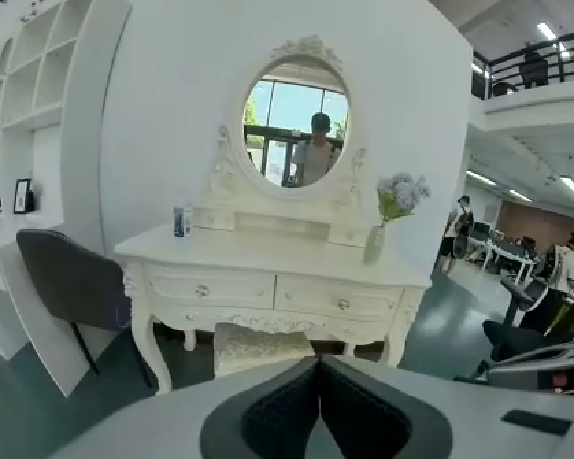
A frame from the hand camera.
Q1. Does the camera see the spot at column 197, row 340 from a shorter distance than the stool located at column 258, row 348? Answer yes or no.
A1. No

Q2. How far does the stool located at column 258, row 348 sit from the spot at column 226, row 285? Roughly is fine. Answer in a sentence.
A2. The estimated distance from the stool located at column 258, row 348 to the spot at column 226, row 285 is 270 millimetres.

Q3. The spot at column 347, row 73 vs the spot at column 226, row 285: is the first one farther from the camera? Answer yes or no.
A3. Yes

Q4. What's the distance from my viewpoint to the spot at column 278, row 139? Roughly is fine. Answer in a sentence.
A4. The depth of the spot at column 278, row 139 is 862 millimetres.

